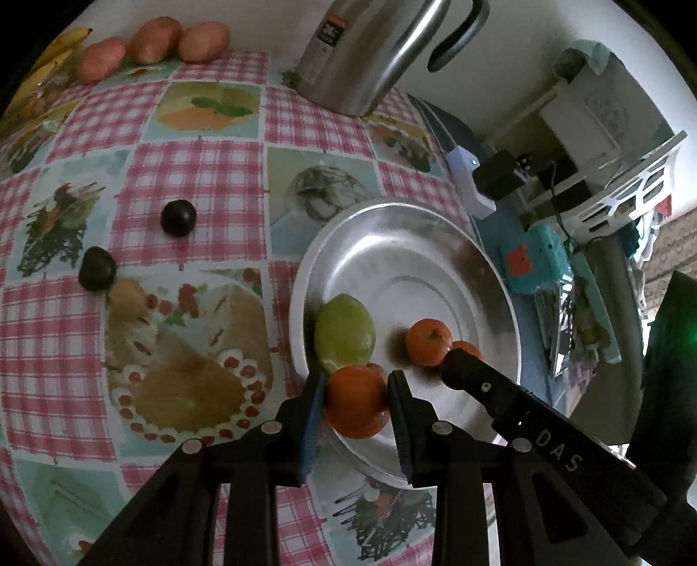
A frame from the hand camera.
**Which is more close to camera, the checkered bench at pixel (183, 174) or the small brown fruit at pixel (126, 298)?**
the small brown fruit

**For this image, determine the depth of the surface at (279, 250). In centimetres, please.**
approx. 18.5 centimetres

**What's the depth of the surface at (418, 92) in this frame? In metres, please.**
approx. 0.385 metres

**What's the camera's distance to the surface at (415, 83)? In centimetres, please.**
approx. 36.1 centimetres

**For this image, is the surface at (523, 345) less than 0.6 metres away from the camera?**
yes

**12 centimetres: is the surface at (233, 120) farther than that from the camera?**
yes

